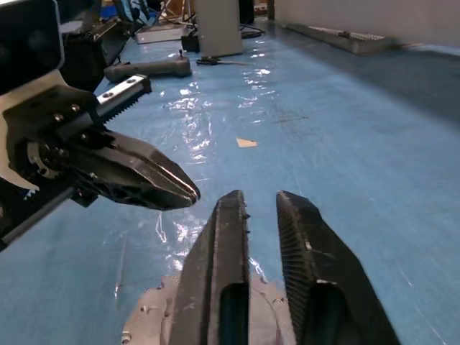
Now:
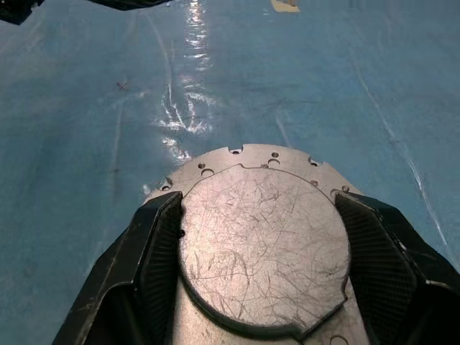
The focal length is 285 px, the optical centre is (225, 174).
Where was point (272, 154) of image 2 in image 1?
hidden
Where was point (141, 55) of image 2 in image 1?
hidden
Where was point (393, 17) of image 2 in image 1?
[325, 141]
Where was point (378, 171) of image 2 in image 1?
hidden
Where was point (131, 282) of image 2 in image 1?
on the gripper
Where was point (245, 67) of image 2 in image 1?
[215, 195]
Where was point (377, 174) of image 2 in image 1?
hidden
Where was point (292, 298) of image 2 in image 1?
out of view
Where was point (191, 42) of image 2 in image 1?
hidden
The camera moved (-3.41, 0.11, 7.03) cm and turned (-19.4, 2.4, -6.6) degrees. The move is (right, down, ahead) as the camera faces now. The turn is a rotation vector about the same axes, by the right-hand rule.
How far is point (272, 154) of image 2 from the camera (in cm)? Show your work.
Match in image 1: hidden, so can't triangulate
Depth by eye: about 11.7 cm
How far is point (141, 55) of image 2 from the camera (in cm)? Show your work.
Match in image 1: hidden, so can't triangulate
Depth by eye: about 21.9 cm
